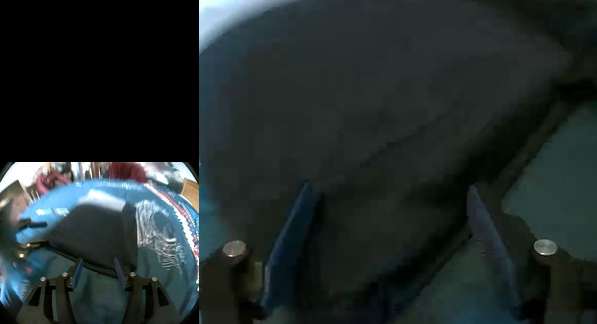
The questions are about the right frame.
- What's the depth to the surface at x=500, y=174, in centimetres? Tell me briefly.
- The camera is separated from the surface at x=500, y=174 by 14.4 cm.
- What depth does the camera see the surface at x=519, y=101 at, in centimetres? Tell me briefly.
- Seen from the camera, the surface at x=519, y=101 lies at a depth of 14.7 cm.
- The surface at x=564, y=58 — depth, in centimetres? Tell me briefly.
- Relative to the camera, the surface at x=564, y=58 sits at a depth of 16.5 cm.
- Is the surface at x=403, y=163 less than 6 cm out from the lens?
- No
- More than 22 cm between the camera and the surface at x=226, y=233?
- No
